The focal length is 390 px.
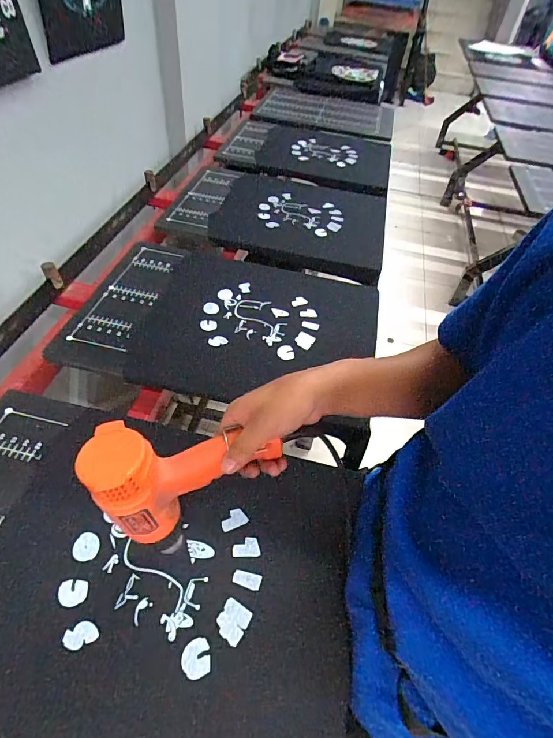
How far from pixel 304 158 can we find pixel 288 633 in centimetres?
148.6

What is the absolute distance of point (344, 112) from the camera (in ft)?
6.034

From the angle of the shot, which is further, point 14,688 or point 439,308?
point 439,308

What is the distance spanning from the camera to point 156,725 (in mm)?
409

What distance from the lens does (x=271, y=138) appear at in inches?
61.58

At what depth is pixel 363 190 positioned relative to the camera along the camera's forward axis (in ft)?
4.318

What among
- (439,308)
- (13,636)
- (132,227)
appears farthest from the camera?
(439,308)

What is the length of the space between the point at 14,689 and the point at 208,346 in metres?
0.545

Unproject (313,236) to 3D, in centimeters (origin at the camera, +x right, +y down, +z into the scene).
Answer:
(10.5, -38.0, 112.9)

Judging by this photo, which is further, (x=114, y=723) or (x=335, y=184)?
(x=335, y=184)

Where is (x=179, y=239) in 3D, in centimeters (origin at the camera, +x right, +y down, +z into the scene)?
(-27.8, -36.9, 112.7)

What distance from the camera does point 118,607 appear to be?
1.538 feet

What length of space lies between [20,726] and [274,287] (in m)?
0.779

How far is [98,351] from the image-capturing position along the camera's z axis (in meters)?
0.743

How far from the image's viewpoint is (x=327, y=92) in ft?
6.434

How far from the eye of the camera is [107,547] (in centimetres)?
51.1

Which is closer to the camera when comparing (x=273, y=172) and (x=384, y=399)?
(x=384, y=399)

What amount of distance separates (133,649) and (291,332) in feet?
1.867

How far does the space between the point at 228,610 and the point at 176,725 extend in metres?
0.113

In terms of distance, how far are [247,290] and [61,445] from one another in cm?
48.5

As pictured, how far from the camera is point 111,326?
0.782 metres

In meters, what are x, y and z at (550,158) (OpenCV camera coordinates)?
(1.457, -1.117, 2.091)

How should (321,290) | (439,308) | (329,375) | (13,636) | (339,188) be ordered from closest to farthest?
(329,375) → (13,636) → (321,290) → (339,188) → (439,308)
